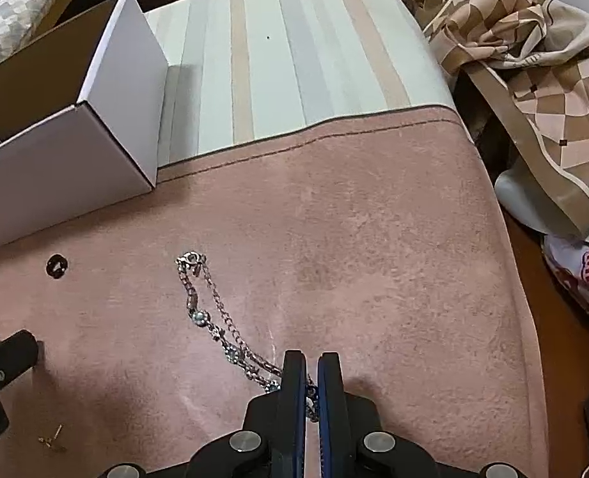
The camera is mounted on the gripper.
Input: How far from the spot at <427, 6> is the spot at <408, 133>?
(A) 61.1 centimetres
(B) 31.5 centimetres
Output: A
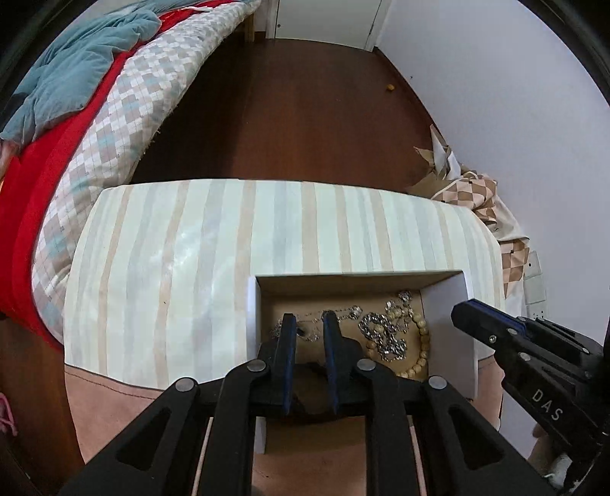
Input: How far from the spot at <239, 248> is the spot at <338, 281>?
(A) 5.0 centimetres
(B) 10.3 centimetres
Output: B
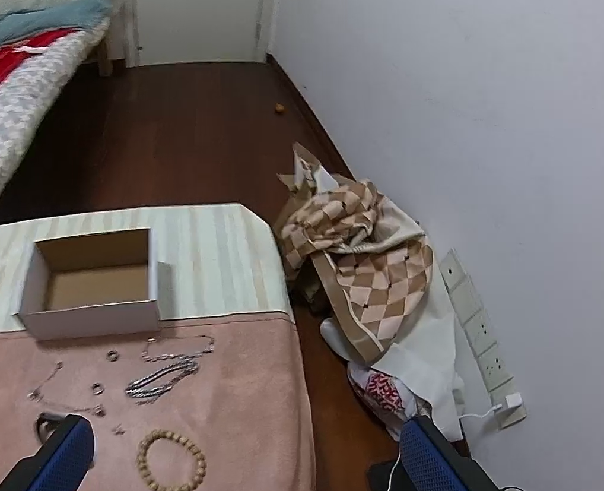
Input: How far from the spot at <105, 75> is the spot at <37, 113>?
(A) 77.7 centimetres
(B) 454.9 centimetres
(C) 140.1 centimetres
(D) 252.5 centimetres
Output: C
